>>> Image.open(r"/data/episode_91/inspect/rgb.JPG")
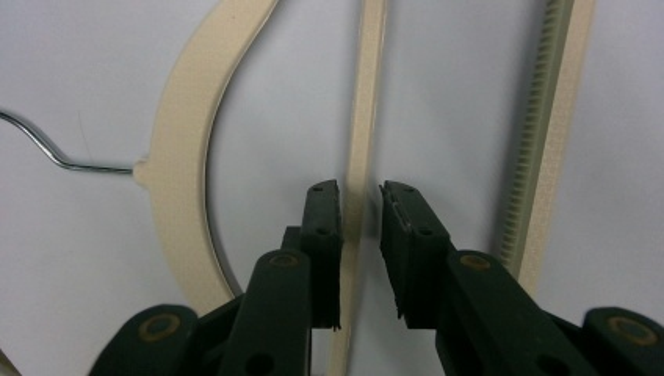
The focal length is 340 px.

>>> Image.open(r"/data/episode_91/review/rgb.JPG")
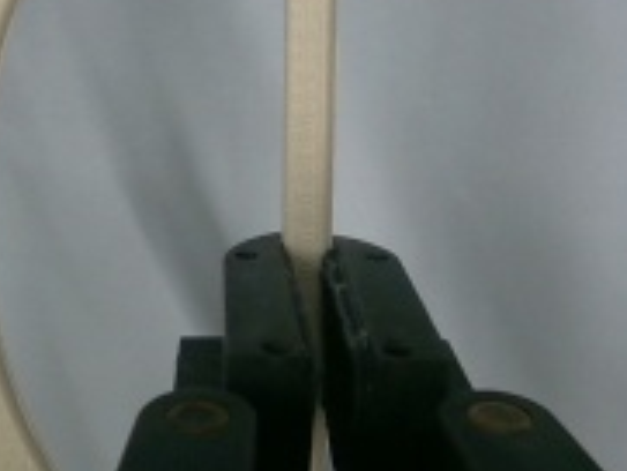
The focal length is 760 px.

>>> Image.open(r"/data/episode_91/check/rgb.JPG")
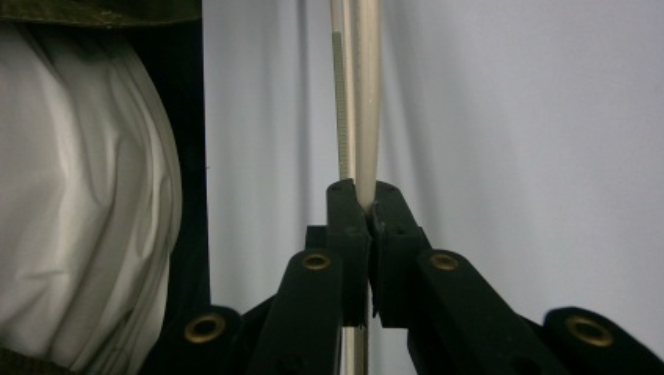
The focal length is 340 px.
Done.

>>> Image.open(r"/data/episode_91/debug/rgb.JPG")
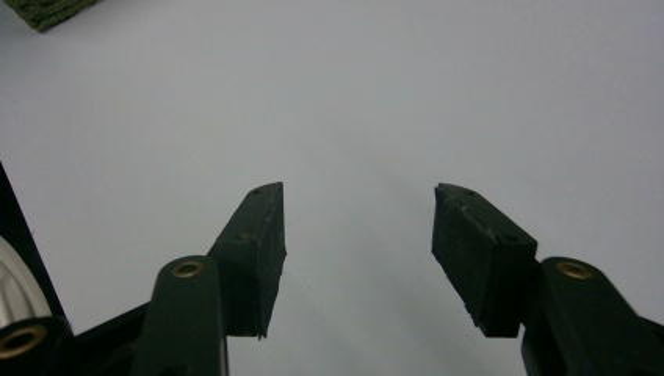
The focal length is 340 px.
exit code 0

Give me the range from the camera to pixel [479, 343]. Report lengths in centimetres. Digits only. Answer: 18
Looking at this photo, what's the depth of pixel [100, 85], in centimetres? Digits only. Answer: 31
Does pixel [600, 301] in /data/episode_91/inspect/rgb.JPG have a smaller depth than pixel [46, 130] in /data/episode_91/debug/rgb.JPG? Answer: yes
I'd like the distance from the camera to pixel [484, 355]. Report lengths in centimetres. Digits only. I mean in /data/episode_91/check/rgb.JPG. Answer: 5
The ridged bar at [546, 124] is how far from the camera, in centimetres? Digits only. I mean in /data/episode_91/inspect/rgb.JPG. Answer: 10
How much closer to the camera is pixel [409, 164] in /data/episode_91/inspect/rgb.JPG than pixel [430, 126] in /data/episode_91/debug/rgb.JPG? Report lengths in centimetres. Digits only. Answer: 13
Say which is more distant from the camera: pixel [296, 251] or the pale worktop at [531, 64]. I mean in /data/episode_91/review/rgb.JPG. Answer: pale worktop at [531, 64]
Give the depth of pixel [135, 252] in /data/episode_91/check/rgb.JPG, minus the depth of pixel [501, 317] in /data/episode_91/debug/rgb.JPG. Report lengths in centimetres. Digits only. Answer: 17
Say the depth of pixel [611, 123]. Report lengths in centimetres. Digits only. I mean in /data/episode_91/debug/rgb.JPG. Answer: 23
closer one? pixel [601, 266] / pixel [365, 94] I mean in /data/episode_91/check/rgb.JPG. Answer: pixel [365, 94]
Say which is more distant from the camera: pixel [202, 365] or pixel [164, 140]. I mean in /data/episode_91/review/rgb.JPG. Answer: pixel [164, 140]
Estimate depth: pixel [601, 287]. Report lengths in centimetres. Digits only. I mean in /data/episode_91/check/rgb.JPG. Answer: 23
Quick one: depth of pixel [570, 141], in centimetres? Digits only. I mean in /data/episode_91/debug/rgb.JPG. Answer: 23
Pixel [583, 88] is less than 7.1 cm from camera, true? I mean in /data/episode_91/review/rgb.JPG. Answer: no
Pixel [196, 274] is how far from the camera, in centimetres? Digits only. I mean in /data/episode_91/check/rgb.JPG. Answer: 29
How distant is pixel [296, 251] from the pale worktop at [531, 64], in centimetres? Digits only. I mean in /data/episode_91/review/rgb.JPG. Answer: 10
